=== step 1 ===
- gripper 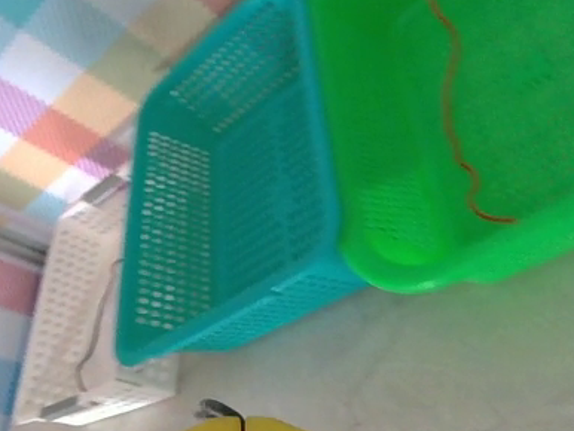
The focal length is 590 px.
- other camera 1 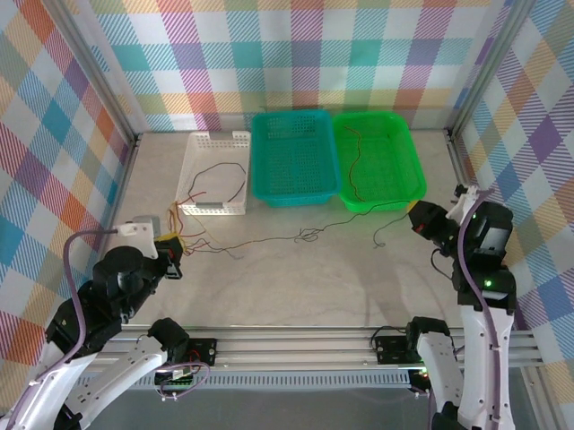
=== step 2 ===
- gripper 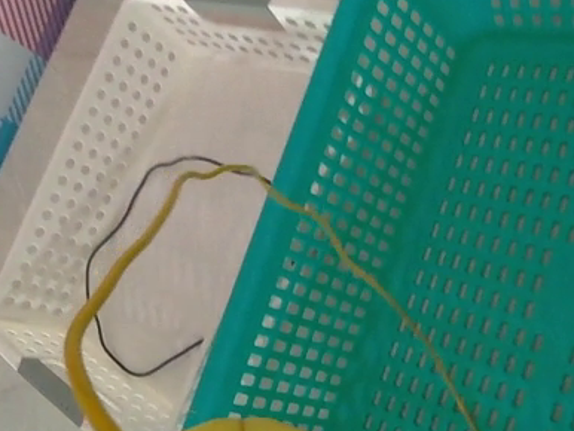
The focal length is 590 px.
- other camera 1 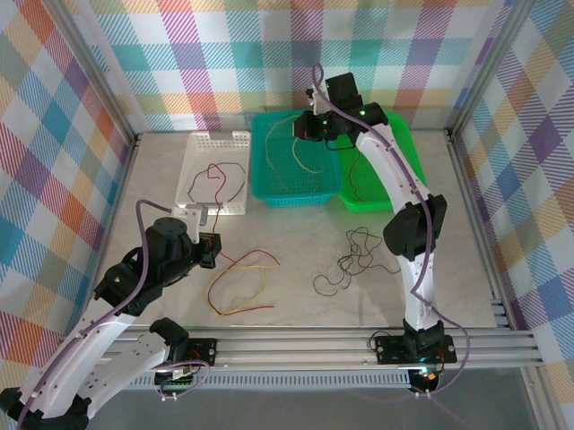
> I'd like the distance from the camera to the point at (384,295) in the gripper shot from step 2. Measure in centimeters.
~34.5 cm
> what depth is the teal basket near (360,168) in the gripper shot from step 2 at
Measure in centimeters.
~33.5 cm
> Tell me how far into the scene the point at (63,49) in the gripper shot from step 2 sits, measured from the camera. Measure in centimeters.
~62.1 cm
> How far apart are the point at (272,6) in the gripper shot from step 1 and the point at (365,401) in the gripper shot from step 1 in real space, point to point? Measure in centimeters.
~39.5 cm
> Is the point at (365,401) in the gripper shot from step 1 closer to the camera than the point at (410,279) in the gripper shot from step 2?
nope
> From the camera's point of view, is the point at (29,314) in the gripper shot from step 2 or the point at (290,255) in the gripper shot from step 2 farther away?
the point at (29,314) in the gripper shot from step 2
